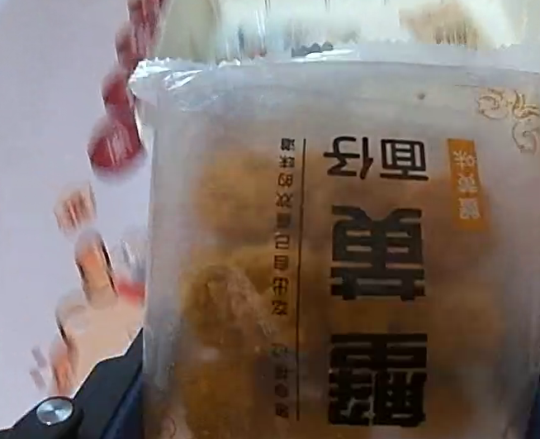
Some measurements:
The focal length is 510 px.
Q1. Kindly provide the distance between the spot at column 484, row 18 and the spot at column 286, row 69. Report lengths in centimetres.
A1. approx 43.7 cm

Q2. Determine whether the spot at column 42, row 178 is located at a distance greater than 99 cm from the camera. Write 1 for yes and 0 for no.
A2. 0

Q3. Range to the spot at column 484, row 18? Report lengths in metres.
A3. 0.444 m.

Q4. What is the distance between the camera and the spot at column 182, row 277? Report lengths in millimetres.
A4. Its depth is about 95 mm.

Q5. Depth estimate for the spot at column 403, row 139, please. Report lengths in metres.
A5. Estimated at 0.095 m.

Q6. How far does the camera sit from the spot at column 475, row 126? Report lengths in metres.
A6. Depth: 0.095 m.

